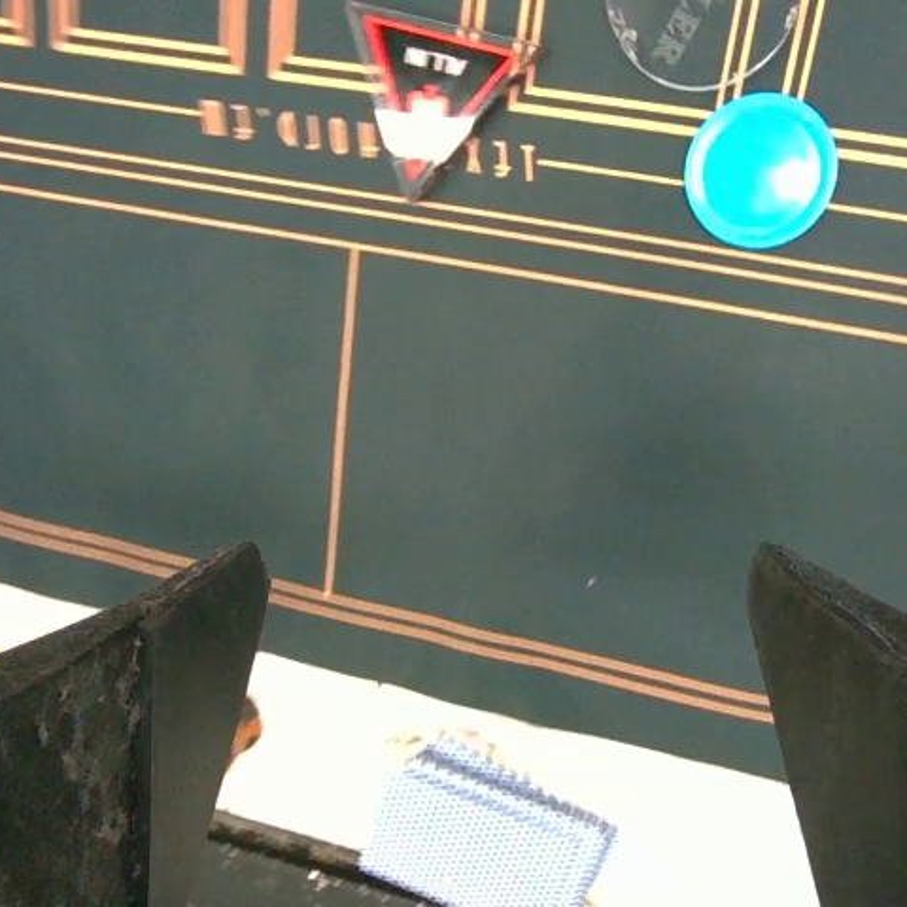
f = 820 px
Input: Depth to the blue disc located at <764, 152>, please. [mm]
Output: 273 millimetres
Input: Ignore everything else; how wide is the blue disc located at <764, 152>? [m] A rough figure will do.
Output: 0.05 metres
